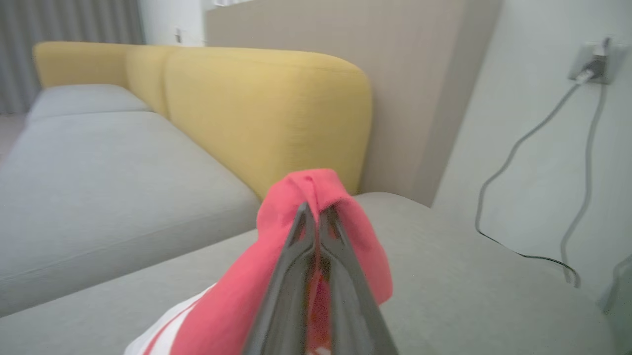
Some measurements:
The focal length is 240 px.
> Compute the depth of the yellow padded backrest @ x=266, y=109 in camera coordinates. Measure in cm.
58.3
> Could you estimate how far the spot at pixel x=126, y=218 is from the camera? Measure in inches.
18.1
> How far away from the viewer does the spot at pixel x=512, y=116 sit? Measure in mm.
659
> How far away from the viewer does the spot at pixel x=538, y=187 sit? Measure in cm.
65.2
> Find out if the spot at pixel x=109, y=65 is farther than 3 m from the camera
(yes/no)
no
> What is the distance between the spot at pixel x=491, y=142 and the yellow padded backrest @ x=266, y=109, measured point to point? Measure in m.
0.664
